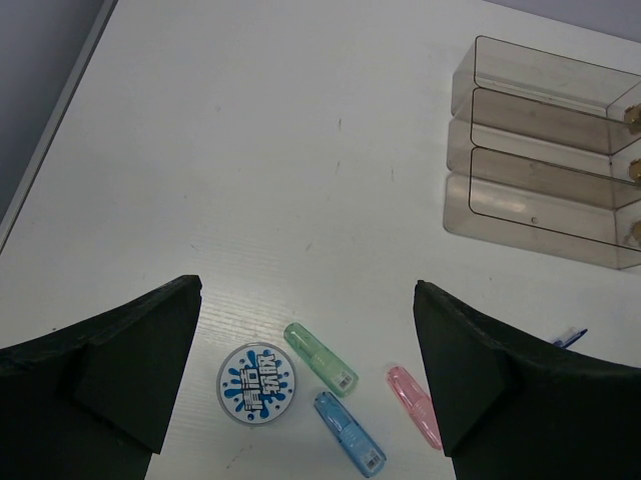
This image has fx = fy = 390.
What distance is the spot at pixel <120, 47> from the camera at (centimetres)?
It's roughly 45.8 centimetres from the lens.
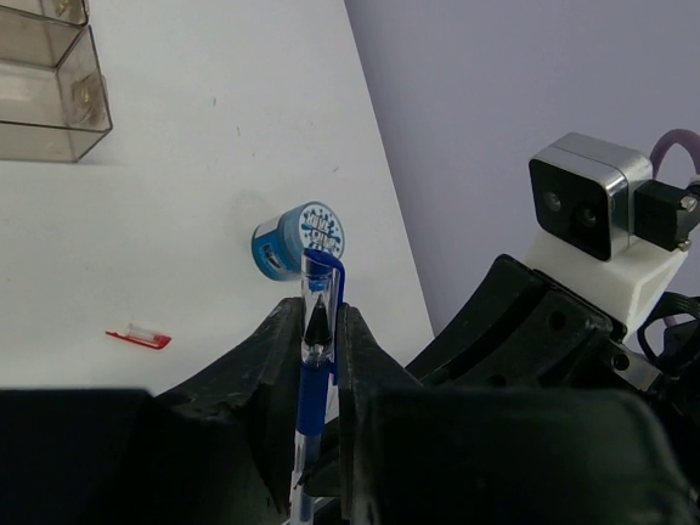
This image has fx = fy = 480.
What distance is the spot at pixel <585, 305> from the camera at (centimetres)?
It's roughly 18.3 centimetres from the lens.
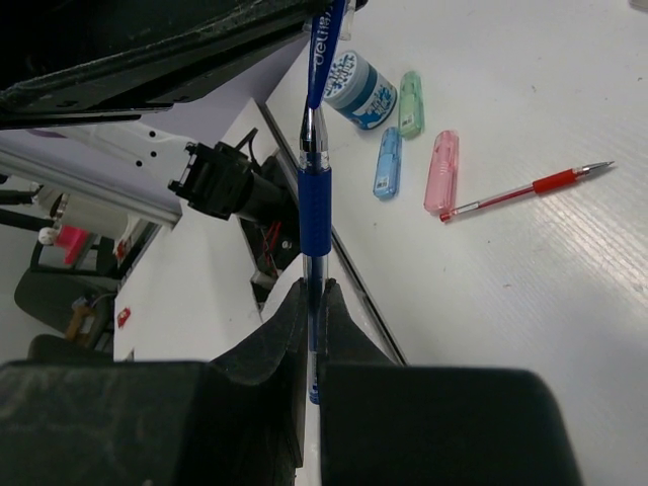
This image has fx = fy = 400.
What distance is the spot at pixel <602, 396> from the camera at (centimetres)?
It's roughly 24.6 centimetres from the lens.
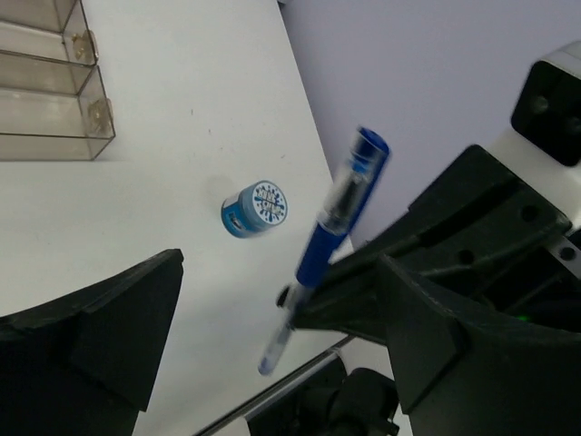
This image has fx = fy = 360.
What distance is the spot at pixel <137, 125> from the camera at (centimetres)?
It's roughly 45.0 centimetres from the lens.
